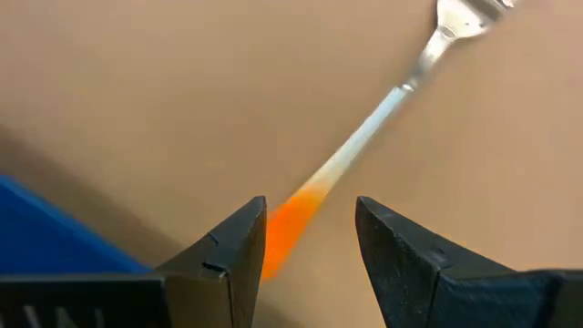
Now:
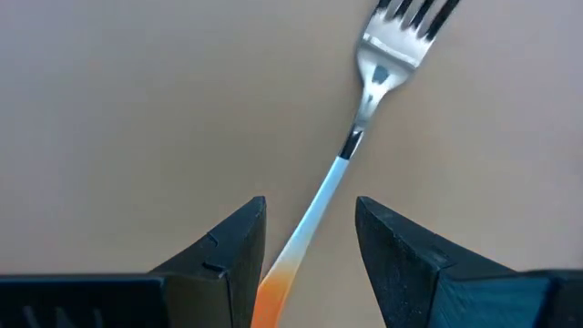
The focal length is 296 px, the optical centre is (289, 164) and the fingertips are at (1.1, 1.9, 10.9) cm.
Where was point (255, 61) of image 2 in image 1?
out of view
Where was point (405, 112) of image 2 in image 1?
[474, 70]
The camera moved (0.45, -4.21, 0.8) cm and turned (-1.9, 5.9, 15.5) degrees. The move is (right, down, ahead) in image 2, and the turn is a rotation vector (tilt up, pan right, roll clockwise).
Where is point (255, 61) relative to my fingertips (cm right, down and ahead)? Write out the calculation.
Match in image 1: out of view, so can't triangulate
Estimated depth ≈ 11.9 cm
Right of the camera = (x - centre x) * depth / focal length = (255 - 289) * 11.9 / 296 = -1.4 cm
Down from the camera = (y - centre y) * depth / focal length = (61 - 164) * 11.9 / 296 = -4.1 cm
Offset = (right, down, depth) - fingertips = (-1.4, -4.1, 11.9) - (1.1, 1.9, 10.9) = (-2.5, -6.0, 1.0) cm
Between the fingers? no
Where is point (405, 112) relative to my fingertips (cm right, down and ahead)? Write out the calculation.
Match in image 1: (474, 70)
Lens distortion: small
Corrected for the turn = (474, 70) rotated by (1.9, -5.9, -15.5) degrees = (405, 24)
Shift in y = 24 - 112 = -88 px
Pixels from centre = 24 - 164 = -140 px
Depth = (focal length * move down - pixels from centre * move ahead) / shift = (296 * (-4.21) - (-140) * 0.8) / (-88) = (-1246.16 - (-112)) / (-88) = -1134.16 / (-88) = 12.9 cm
Right of the camera = (x - centre x) * depth / focal length = (405 - 289) * 12.9 / 296 = 5.1 cm
Down from the camera = (y - centre y) * depth / focal length = (112 - 164) * 12.9 / 296 = -2.3 cm
Offset = (right, down, depth) - fingertips = (5.1, -2.3, 12.9) - (1.1, 1.9, 10.9) = (4.0, -4.2, 2.0) cm
Between the fingers? no
